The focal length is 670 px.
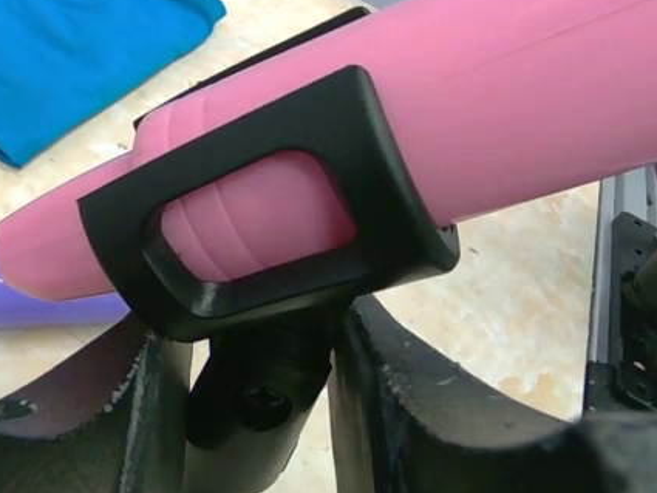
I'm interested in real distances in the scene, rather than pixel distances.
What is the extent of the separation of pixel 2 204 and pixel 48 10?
16.5cm

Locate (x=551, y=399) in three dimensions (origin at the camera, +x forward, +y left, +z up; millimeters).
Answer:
(390, -122, -84)

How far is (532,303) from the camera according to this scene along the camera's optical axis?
44.2cm

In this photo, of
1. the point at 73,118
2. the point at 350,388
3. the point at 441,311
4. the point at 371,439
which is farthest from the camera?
the point at 441,311

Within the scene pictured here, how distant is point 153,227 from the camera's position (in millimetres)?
91

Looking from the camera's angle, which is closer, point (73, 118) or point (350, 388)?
point (350, 388)

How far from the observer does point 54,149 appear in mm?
363

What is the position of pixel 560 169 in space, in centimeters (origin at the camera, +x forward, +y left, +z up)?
(8.6, -2.9, 1.0)

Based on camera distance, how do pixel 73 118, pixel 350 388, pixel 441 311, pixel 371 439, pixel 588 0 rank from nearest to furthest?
pixel 588 0
pixel 371 439
pixel 350 388
pixel 73 118
pixel 441 311

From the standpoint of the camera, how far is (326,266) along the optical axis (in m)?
0.090

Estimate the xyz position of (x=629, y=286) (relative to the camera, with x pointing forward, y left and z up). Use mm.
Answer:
(471, -200, -26)

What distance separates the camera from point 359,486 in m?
0.111

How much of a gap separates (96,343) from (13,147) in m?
0.282

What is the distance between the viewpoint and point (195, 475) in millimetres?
128

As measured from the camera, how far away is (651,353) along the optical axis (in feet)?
1.431

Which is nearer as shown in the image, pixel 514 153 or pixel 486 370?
pixel 514 153

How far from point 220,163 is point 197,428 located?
0.058 metres

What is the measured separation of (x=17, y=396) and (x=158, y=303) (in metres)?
0.022

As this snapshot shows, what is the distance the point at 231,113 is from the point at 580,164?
4.5 cm

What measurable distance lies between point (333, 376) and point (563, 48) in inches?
3.21

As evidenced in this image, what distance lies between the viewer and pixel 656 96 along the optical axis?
0.079 m

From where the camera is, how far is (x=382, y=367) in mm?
95

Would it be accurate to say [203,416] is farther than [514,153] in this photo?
Yes
